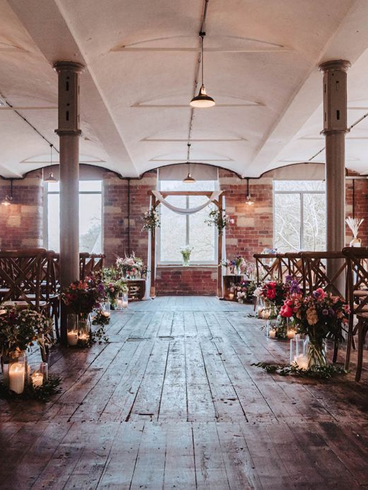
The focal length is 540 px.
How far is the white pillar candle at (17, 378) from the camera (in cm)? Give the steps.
Opposite edges: (17, 362), (17, 394)
Real span ≈ 19.9 cm
Span in the image = 394 − 362 = 32 px
Depth = focal length × real span ÷ span in the image = 540 × 19.9 ÷ 32 = 335.8 cm
